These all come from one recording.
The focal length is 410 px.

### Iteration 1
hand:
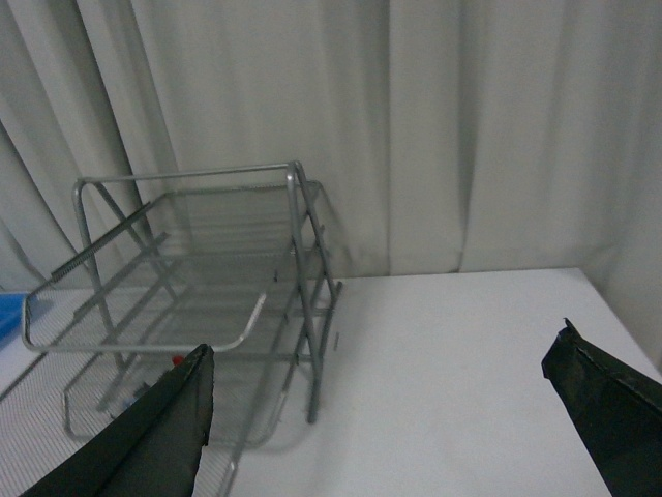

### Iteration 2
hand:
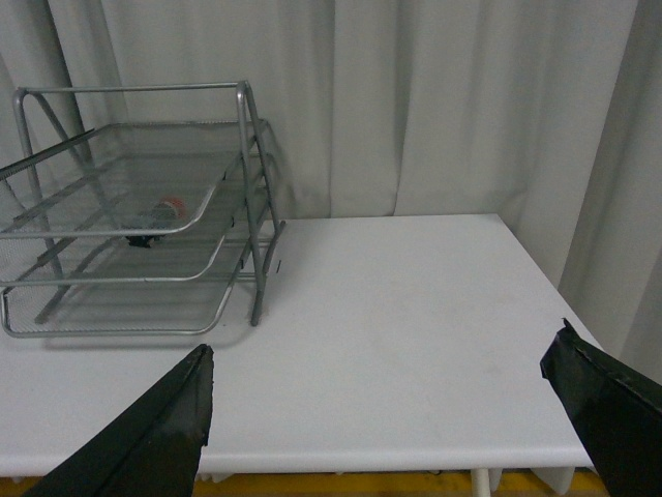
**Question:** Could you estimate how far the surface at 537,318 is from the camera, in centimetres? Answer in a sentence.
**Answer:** I'd estimate 50.6 centimeters.

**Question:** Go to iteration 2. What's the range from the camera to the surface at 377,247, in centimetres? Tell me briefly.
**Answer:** Somewhere near 65.4 centimeters.

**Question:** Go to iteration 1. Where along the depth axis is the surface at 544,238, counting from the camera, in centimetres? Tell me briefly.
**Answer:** About 62.5 centimeters from the camera.

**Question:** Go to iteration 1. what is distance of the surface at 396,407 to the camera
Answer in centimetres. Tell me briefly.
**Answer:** Close to 47.4 centimeters.

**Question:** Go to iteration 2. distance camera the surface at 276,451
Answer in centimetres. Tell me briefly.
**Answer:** Estimated at 36.1 centimeters.

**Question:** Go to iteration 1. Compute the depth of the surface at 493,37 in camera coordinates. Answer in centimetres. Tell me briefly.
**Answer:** Maybe 48.0 centimeters.

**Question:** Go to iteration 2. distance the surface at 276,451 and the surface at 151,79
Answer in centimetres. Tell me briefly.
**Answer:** Estimated: 54.7 centimeters.

